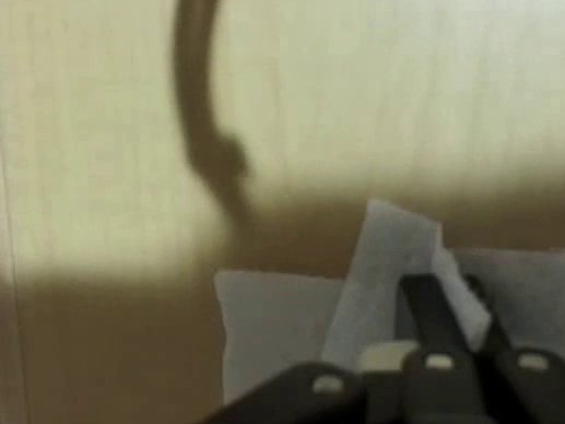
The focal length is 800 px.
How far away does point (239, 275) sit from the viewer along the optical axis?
188 mm

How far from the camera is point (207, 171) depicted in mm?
203

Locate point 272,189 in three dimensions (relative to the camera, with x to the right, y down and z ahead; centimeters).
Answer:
(-0.2, -0.5, 19.4)

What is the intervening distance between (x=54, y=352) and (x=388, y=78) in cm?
13.6

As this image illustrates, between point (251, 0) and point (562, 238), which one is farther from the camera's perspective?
point (251, 0)

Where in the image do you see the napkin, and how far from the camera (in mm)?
(554, 294), 162 mm

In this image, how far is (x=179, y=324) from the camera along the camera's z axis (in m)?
0.217

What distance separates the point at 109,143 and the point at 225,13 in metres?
0.050

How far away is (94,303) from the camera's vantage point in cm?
23.1

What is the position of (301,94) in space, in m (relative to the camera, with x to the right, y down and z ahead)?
(0.004, -0.027, 0.185)

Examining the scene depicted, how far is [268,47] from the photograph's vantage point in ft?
0.615

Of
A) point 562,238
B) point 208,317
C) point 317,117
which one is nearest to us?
point 562,238

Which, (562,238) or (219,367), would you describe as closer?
(562,238)

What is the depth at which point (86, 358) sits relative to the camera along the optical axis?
23.7 cm

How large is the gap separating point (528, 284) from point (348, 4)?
0.234 feet

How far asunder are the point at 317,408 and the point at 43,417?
16.4cm

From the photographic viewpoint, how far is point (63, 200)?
0.752 feet

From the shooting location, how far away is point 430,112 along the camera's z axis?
17.1 cm
